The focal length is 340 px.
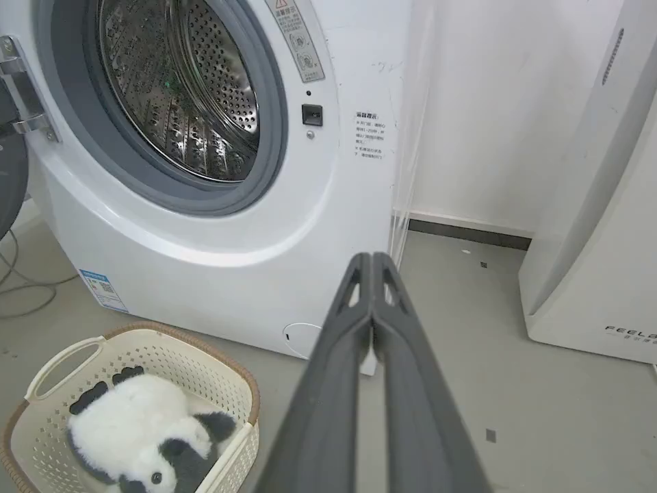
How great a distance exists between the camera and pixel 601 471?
1.574ft

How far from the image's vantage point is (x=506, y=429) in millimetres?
548

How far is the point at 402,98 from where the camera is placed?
0.311 m

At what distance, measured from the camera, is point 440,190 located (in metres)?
0.904

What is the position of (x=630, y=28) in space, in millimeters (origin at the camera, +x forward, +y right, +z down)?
(397, 409, -298)

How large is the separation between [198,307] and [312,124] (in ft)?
1.395

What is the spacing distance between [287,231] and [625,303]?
0.587 m

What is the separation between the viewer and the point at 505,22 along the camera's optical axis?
635 mm

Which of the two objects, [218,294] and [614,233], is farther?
[218,294]

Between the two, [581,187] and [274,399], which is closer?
[581,187]

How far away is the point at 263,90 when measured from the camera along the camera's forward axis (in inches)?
14.43

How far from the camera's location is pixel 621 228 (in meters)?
0.450

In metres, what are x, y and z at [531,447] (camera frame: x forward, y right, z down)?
(0.522, 0.337, 0.337)

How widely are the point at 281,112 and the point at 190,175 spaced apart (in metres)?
0.275

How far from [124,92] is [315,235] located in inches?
15.82

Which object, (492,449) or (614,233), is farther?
(492,449)

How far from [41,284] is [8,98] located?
576 millimetres

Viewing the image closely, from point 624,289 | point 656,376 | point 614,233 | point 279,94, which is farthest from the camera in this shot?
point 656,376

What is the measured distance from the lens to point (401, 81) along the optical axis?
11.86 inches

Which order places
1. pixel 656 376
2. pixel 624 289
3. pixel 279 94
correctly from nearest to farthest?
pixel 279 94, pixel 624 289, pixel 656 376

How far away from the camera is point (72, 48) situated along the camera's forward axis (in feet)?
1.524

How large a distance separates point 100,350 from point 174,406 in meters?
0.150

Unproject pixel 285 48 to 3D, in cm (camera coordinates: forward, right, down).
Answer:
(33.8, -4.3, -19.8)
